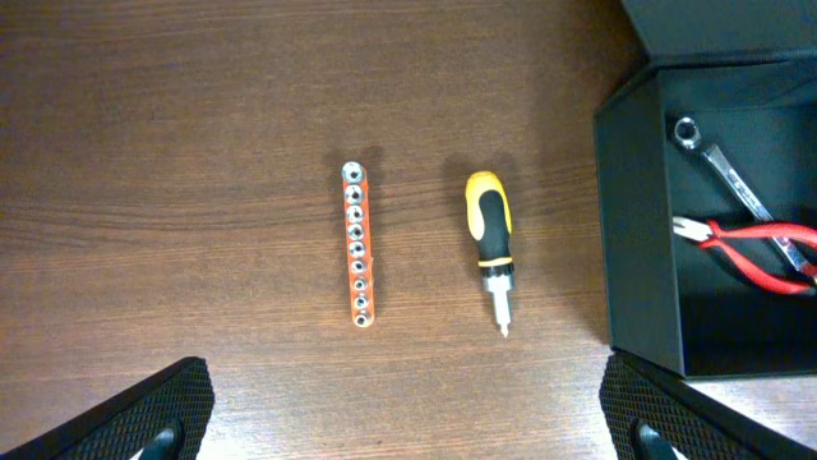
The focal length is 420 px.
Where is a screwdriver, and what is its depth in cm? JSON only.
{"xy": [487, 199], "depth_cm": 28.6}
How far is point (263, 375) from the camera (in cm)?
31.4
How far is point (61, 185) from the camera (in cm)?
32.8
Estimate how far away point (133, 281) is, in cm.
32.2
